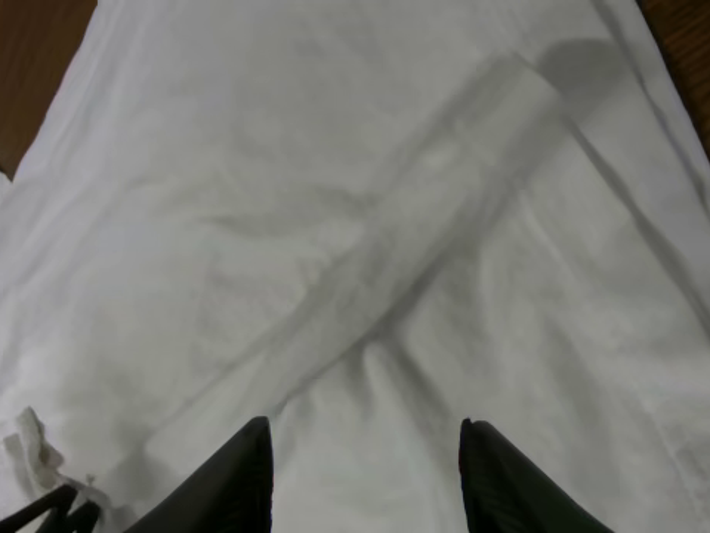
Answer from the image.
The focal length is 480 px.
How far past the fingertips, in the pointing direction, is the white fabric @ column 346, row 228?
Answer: Close to 10.8 centimeters.
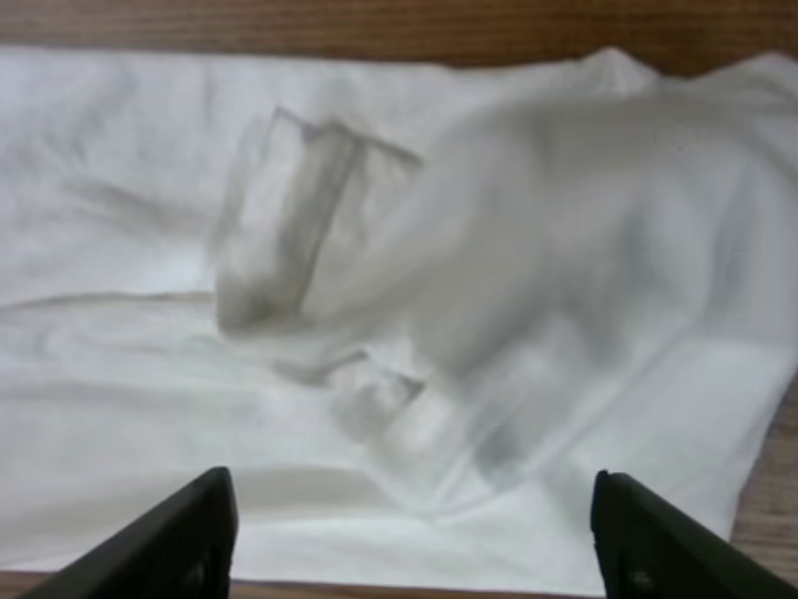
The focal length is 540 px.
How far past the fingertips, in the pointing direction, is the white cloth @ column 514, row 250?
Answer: Close to 8.0 centimeters.
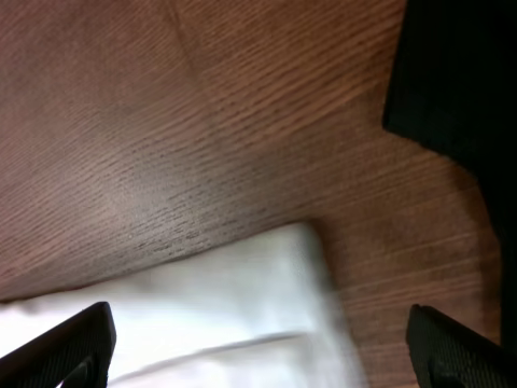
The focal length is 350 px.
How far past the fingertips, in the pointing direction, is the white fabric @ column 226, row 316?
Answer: Close to 6.3 centimeters.
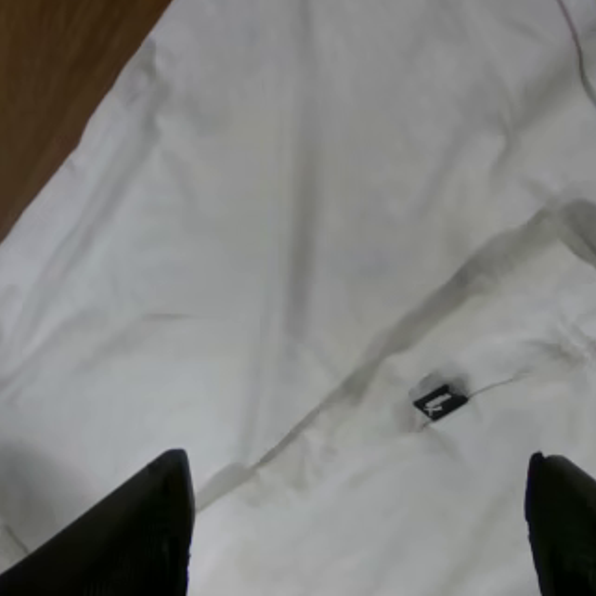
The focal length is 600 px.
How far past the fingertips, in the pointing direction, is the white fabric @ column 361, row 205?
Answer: Close to 14.4 centimeters.
